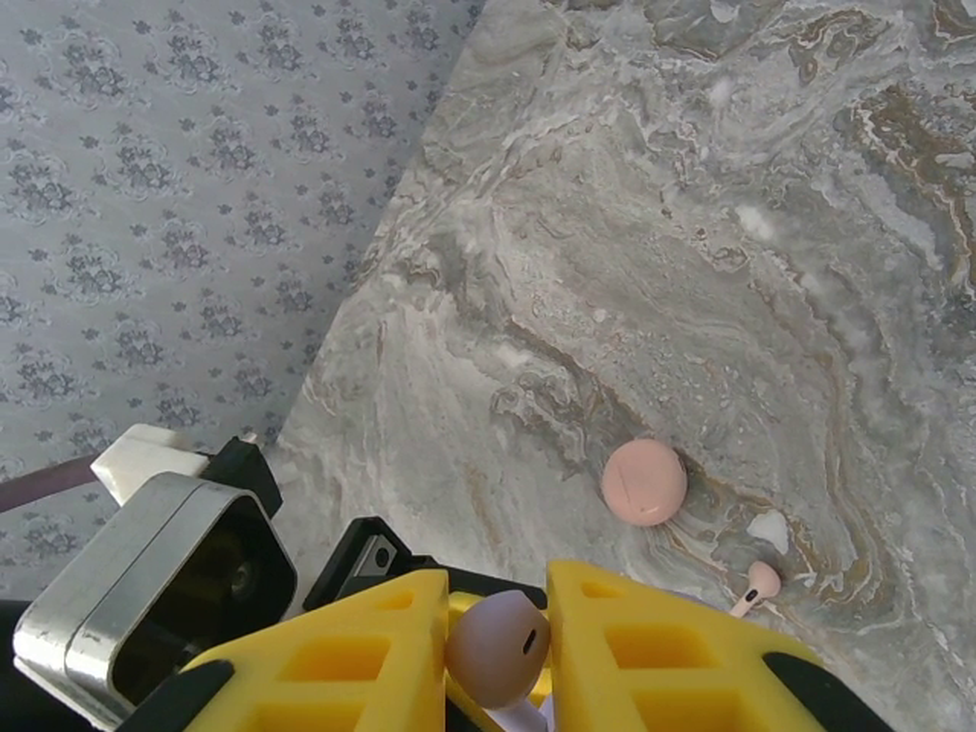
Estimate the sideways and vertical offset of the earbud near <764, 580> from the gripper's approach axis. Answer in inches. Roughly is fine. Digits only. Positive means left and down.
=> [-5, 6]
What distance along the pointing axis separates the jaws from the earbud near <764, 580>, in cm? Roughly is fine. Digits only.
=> 14
